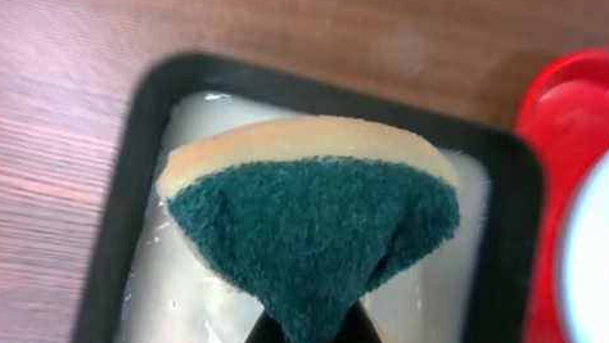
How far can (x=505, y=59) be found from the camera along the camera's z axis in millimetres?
234

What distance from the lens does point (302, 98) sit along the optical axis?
0.199 meters

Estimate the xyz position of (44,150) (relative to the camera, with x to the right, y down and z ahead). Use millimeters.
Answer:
(-126, -10, 204)

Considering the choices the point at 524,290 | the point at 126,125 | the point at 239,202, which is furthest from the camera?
the point at 524,290

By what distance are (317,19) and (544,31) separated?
13.5cm

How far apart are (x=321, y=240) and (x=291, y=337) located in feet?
0.059

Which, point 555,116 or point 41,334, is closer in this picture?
point 41,334

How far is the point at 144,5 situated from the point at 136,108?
0.241 ft

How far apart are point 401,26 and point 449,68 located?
3.6cm

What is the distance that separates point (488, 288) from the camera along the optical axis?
0.210m

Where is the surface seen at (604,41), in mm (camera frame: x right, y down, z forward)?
(182, -78, 243)

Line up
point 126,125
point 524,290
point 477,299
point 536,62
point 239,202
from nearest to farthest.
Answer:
1. point 239,202
2. point 126,125
3. point 524,290
4. point 477,299
5. point 536,62

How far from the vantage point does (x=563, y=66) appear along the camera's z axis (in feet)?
0.723

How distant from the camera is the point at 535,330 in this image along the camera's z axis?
0.225m

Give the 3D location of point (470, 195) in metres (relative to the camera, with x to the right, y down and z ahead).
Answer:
(0.090, 0.013, 0.222)

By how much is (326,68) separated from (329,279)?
166 mm

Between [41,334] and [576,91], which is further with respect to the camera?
[576,91]

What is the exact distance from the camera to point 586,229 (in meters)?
0.229

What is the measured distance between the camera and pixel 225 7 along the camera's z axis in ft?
0.716

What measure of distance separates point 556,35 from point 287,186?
23.9cm

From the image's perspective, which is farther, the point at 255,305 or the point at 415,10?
the point at 415,10

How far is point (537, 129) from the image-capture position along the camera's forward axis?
231mm

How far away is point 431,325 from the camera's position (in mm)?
217
